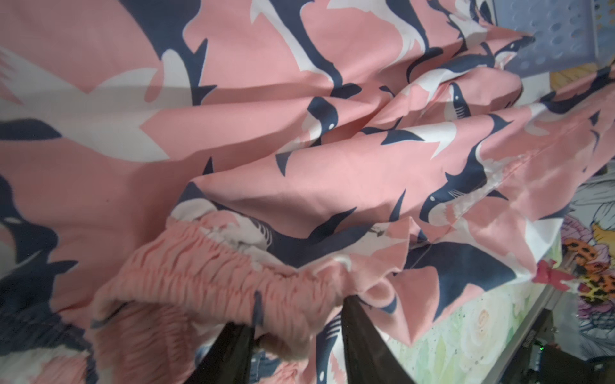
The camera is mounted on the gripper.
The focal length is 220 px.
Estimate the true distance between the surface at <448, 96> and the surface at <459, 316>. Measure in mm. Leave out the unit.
247
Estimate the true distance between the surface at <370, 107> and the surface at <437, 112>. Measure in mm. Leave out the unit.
79
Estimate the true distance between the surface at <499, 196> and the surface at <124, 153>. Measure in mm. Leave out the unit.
267
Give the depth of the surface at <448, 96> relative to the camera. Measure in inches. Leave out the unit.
7.6
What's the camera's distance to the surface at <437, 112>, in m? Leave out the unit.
0.188
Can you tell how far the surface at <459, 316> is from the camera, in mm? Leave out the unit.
268
